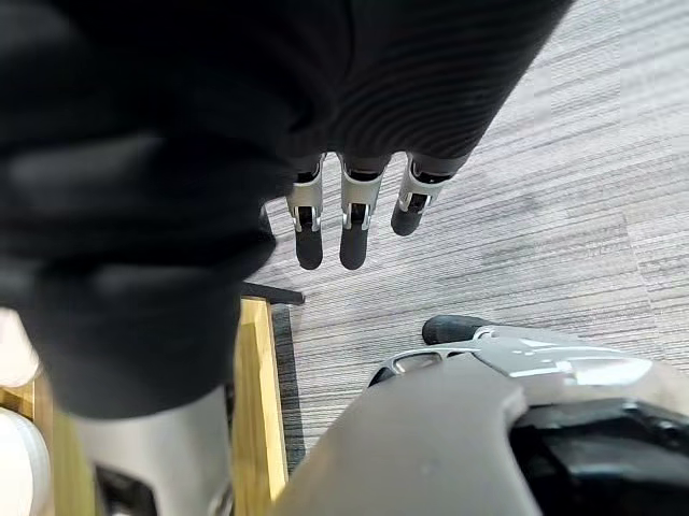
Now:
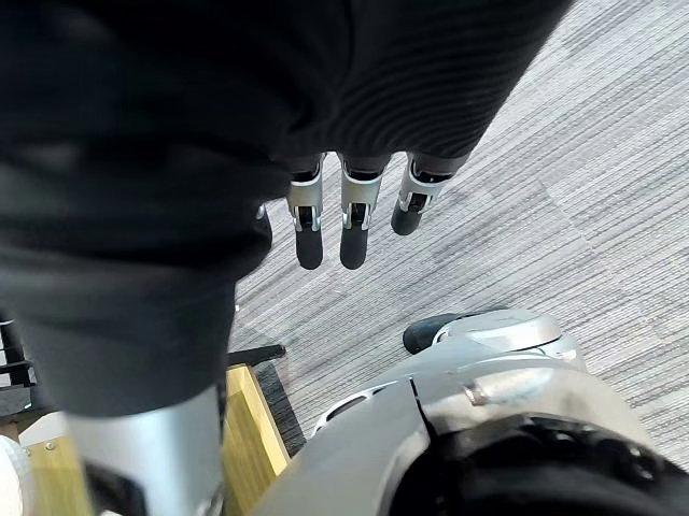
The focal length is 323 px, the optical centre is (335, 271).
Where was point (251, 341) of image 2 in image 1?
[275, 280]
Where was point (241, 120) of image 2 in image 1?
on the gripper
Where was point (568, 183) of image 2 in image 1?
[652, 227]
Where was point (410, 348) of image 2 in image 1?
[427, 339]
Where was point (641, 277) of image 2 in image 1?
[687, 345]
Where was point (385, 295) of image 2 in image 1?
[420, 279]
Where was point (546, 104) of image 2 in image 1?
[659, 139]
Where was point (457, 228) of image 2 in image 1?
[517, 237]
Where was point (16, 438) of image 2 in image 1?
hidden
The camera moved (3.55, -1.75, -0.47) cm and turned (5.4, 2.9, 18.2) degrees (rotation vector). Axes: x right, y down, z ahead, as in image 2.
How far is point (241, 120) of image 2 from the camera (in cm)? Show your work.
Match in image 1: it moves with the camera, so can't triangulate
Estimated depth: about 4.8 cm
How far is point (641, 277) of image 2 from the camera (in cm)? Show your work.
Match in image 1: (687, 345)
Lens distortion: too large to triangulate
Estimated depth: about 42.5 cm
